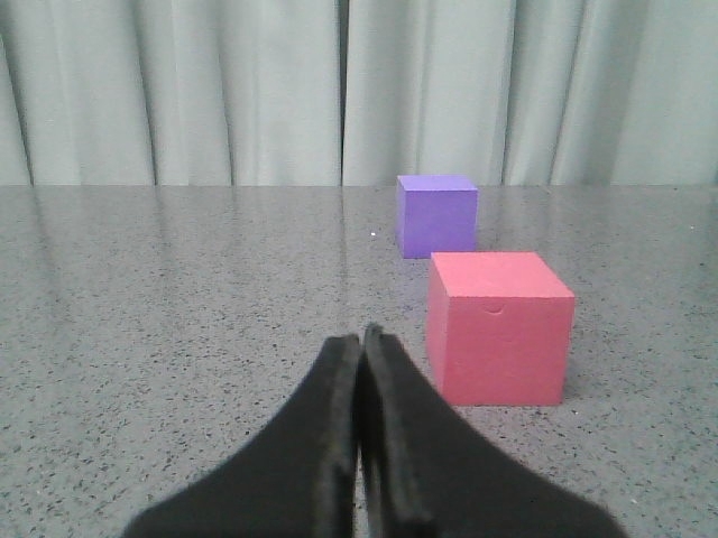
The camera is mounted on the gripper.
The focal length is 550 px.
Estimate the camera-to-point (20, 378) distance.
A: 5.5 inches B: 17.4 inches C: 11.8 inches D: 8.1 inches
C
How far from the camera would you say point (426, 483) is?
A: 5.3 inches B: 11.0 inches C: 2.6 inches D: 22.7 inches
C
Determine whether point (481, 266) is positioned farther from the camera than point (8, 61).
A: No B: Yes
A
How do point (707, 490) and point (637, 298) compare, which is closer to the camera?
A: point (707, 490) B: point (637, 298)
A
